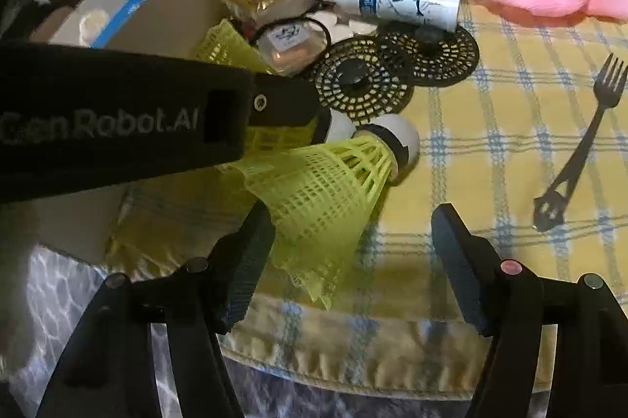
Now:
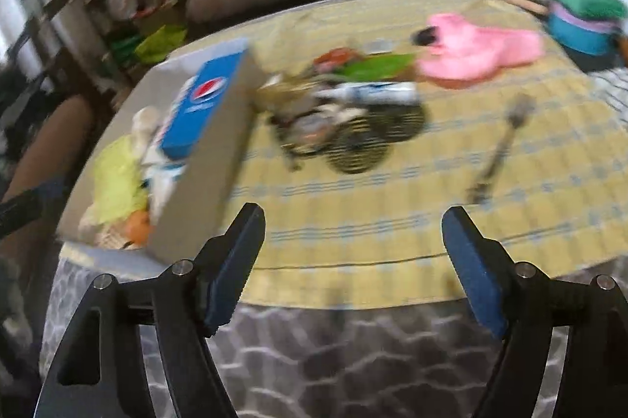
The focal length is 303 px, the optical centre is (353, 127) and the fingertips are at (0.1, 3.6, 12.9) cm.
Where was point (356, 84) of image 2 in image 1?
out of view
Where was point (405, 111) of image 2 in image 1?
[443, 39]
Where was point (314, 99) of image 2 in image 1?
[302, 2]
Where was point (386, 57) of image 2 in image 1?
out of view
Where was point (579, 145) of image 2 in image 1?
out of view
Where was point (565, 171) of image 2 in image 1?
out of view
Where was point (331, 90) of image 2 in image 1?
out of view
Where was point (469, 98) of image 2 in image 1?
[540, 43]
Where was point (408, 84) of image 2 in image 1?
out of view
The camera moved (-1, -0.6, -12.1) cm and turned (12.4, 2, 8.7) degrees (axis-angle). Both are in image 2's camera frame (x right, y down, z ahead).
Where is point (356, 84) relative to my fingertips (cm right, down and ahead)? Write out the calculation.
In image 1: out of view, so can't triangulate
Estimated depth ≈ 31.7 cm
Right of the camera = (x - centre x) * depth / focal length = (356 - 353) * 31.7 / 303 = 0.3 cm
Down from the camera = (y - centre y) * depth / focal length = (84 - 127) * 31.7 / 303 = -4.5 cm
From the fingertips = (right, down, depth) - fingertips = (0.3, -4.5, 31.7) - (0.1, 3.6, 12.9) = (0.2, -8.1, 18.8) cm
Between the fingers? no
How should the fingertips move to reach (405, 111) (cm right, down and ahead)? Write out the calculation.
In image 1: (443, 39)
Lens distortion: too large to triangulate
Estimated depth ≈ 31.0 cm
Right of the camera = (x - centre x) * depth / focal length = (405 - 353) * 31.0 / 303 = 5.3 cm
Down from the camera = (y - centre y) * depth / focal length = (111 - 127) * 31.0 / 303 = -1.6 cm
From the fingertips = (right, down, depth) - fingertips = (5.3, -1.6, 31.0) - (0.1, 3.6, 12.9) = (5.2, -5.2, 18.1) cm
Between the fingers? no
